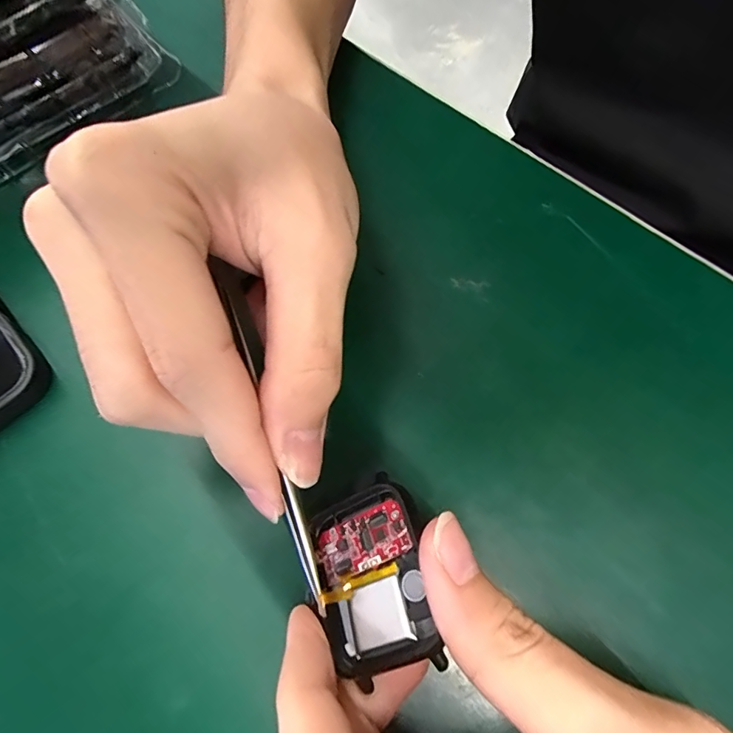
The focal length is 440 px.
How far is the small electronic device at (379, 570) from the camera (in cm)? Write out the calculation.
Endpoints: (357, 493), (395, 670)
Physical span ≈ 4.9 cm
Span in the image = √((395 - 357)² + (670 - 493)²) = 181 px
Distance = focal length · physical span / span in the image = 440 · 4.9 / 181 = 11.9 cm
